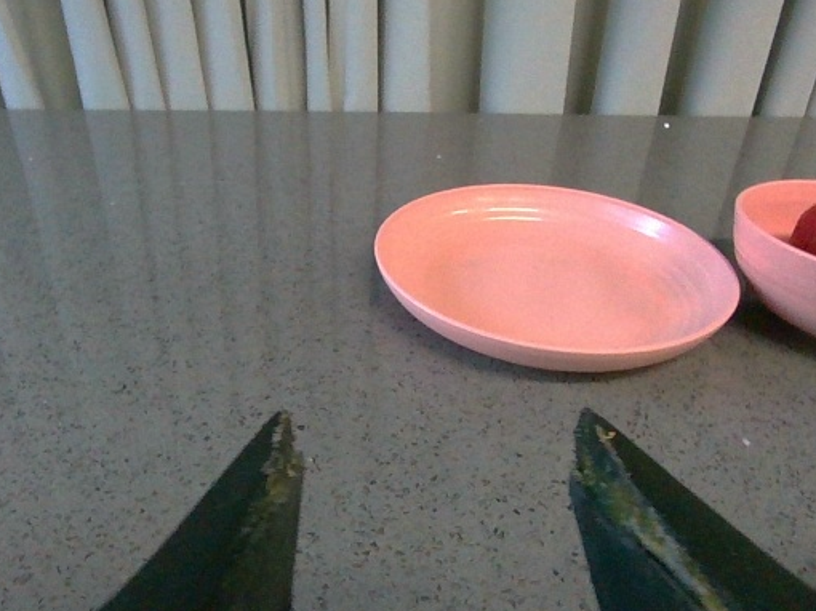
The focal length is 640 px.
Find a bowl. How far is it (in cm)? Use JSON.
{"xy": [810, 288], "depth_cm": 29.7}
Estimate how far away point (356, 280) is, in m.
0.384
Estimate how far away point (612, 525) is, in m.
0.081
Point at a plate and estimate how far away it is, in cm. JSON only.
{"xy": [557, 275], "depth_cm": 38.2}
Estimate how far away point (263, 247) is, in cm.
42.5
